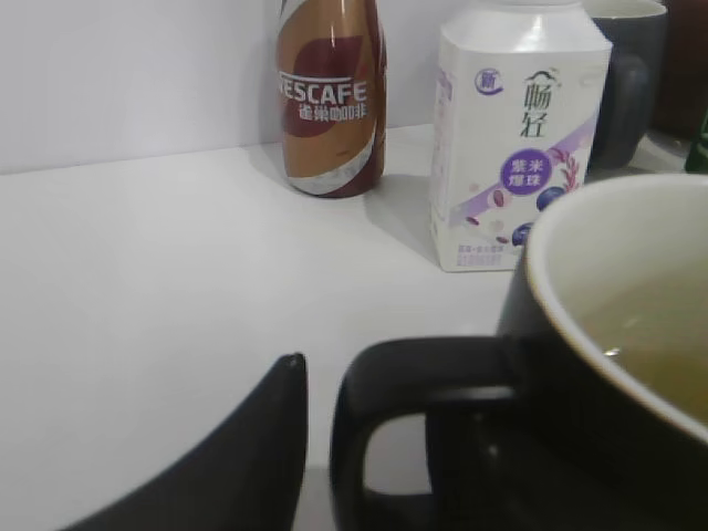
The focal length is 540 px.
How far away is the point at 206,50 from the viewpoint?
31.9cm

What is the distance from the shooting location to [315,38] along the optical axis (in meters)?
0.252

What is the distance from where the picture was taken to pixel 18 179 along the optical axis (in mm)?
313

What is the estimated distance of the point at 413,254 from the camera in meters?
0.248

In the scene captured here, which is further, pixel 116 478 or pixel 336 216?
pixel 336 216

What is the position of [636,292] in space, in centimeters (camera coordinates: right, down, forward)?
(6.6, 1.1, 12.8)

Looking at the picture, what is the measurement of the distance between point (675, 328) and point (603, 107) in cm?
17.7

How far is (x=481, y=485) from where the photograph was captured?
0.075 metres

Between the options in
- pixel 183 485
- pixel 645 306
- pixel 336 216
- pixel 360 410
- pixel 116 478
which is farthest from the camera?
pixel 336 216

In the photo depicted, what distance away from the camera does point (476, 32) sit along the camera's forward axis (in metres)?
0.195

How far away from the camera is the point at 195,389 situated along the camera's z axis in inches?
7.11

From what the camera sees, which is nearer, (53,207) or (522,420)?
(522,420)

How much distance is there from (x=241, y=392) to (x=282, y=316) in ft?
0.129

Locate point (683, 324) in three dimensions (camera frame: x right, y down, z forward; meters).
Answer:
(0.076, 0.018, 0.127)

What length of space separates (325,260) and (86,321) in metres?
0.099

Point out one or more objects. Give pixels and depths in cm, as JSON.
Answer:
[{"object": "handle", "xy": [409, 409], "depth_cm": 9.1}]

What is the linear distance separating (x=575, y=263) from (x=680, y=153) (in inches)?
10.93

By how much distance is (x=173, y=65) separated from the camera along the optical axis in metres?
0.318
